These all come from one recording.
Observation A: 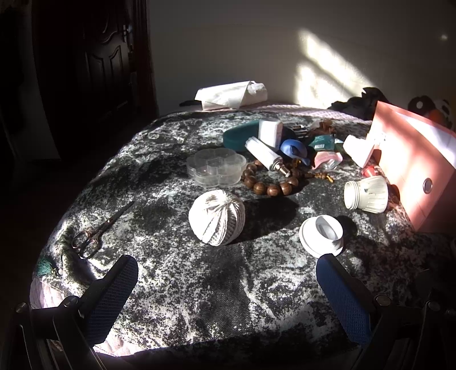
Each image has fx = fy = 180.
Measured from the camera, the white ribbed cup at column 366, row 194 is 24.4 centimetres away.
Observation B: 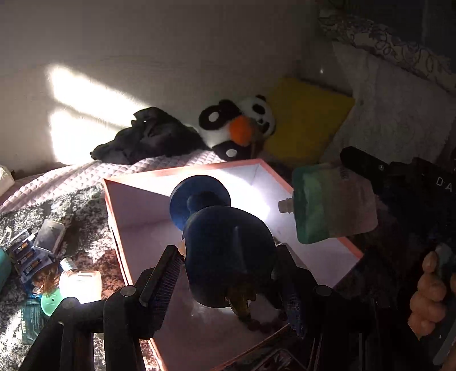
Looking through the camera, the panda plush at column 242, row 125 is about 65.3 centimetres away.
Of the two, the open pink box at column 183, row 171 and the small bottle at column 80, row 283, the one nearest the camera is the small bottle.
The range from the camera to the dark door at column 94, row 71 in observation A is 117.3 centimetres.
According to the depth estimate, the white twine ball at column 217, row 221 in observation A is 21.8 centimetres from the camera.
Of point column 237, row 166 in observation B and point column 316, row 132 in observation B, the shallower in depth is point column 237, row 166 in observation B.
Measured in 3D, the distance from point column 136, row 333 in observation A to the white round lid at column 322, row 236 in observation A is 23.2 centimetres.
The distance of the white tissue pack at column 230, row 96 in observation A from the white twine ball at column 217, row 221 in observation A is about 49.9 centimetres.
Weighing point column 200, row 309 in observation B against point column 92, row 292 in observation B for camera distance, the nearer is point column 92, row 292 in observation B.
